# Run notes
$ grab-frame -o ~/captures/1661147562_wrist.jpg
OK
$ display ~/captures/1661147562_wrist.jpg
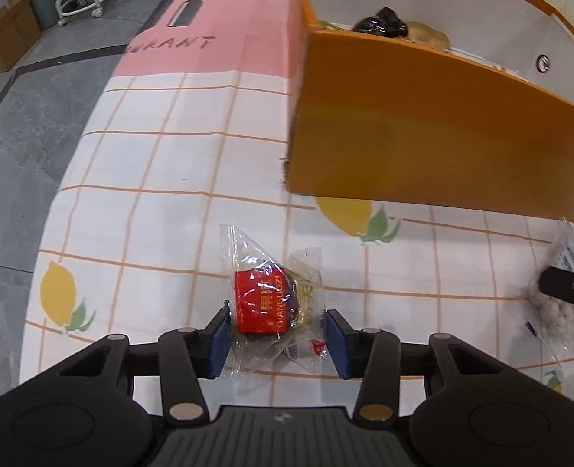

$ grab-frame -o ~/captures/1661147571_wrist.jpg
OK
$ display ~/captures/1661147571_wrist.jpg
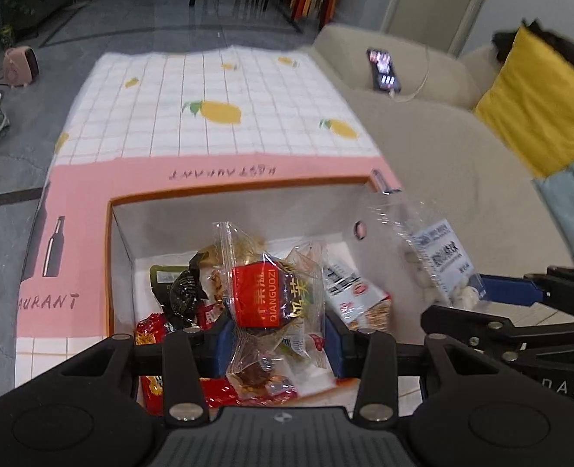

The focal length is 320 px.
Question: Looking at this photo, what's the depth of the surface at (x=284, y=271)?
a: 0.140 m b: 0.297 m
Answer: a

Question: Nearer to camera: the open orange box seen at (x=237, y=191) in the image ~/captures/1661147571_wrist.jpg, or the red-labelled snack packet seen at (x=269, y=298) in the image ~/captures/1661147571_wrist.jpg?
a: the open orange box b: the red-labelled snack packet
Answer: b

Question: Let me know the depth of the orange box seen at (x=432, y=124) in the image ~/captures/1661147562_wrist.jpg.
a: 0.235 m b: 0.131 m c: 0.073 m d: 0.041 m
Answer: b

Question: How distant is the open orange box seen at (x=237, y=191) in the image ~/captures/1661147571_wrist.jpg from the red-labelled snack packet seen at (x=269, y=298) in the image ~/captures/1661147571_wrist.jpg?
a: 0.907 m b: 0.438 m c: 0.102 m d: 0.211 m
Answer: d

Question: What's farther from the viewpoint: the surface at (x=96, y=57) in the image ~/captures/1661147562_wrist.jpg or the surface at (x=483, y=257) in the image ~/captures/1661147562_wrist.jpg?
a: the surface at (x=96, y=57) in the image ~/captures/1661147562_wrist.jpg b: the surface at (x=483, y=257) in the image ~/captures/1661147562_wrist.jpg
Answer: a

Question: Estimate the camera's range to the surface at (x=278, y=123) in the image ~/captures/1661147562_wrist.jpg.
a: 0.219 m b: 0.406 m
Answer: a

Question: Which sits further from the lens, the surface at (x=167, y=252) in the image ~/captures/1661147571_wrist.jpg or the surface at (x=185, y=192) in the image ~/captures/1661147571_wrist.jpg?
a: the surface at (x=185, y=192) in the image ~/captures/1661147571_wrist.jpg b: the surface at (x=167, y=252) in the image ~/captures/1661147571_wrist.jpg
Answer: b

